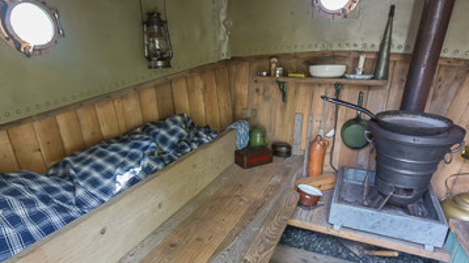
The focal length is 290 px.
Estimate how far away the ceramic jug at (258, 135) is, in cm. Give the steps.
Opposite edges: (258, 125), (258, 146)
Real size: about 20.3 cm
Size in the image = 146 - 125 = 21 px
Distance = focal length * real size / size in the image = 290 * 20.3 / 21 = 280.3 cm
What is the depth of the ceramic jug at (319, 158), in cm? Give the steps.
Opposite edges: (319, 135), (311, 176)
Real size: about 39.5 cm
Size in the image = sqrt((319 - 311)^2 + (176 - 135)^2) = 42 px
Distance = focal length * real size / size in the image = 290 * 39.5 / 42 = 272.7 cm
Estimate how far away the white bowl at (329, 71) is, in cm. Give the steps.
Opposite edges: (308, 70), (345, 70)
Real size: about 30.3 cm
Size in the image = 345 - 308 = 37 px
Distance = focal length * real size / size in the image = 290 * 30.3 / 37 = 237.5 cm
